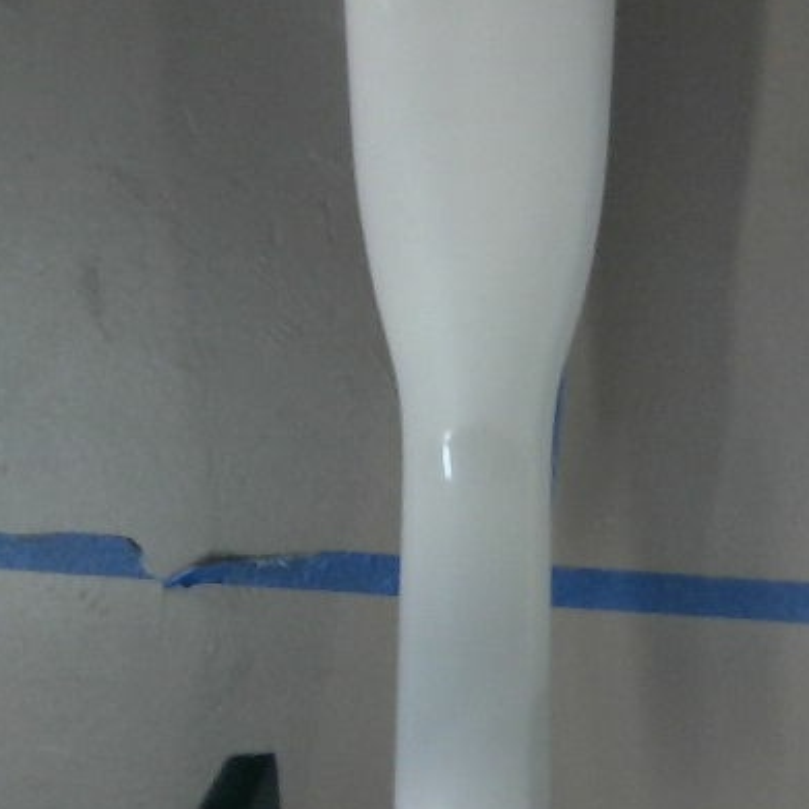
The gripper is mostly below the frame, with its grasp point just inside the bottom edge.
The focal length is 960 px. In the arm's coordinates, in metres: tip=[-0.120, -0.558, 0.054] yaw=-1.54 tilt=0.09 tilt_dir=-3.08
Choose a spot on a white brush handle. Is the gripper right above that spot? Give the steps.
White brush handle: at (478, 23)
Where the gripper would land: (561, 771)
Error right in the image: about -0.010 m
Error up in the image: about 0.116 m
Image right, in the arm's axes = (cos(yaw), sin(yaw)) = (cos(-1.54), sin(-1.54)) = (0.031, -1.000)
Image up, in the arm's axes = (-sin(yaw), cos(yaw)) = (1.000, 0.031)
Move = error right * image right + error up * image up = -0.010 * (0.031, -1.000) + 0.116 * (1.000, 0.031) = (0.116, 0.014) m
New position = tip + move = (-0.120, -0.558) + (0.116, 0.014) = (-0.004, -0.544) m
Length of the move = sqrt(0.116^2 + 0.014^2) = 0.117 m
Lined up (within 0.02 m)? 0.117 >= 0.02, so no
